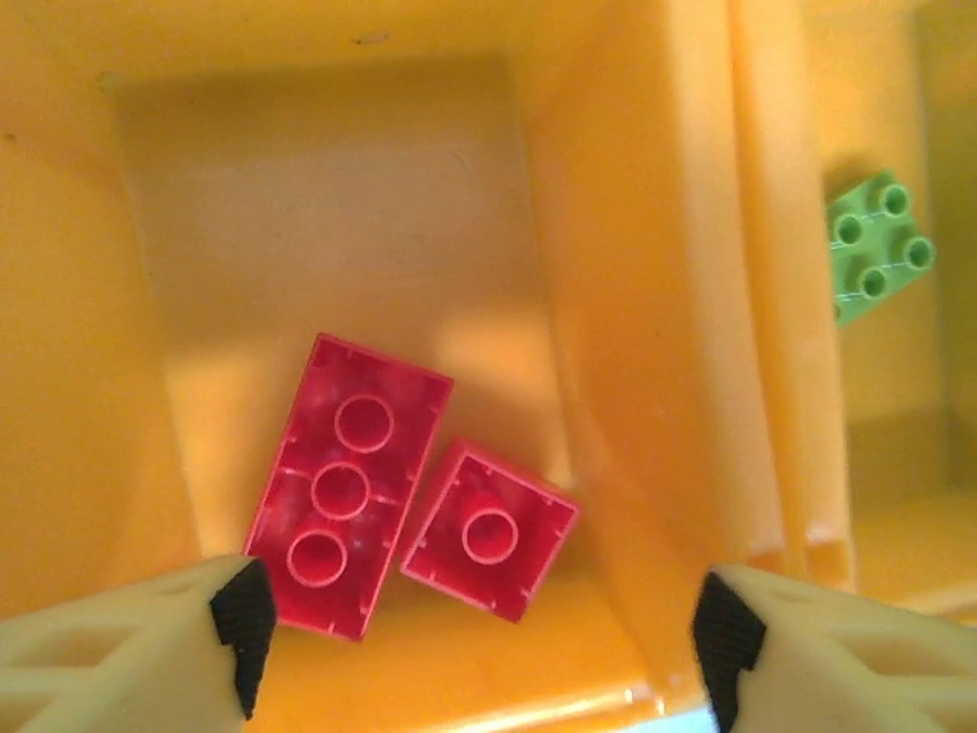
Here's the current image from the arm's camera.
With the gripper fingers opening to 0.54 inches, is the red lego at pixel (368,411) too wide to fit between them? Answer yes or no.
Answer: Yes
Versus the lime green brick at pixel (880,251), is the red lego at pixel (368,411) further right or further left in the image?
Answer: Left
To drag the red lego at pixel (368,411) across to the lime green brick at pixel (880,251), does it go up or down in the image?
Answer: Up
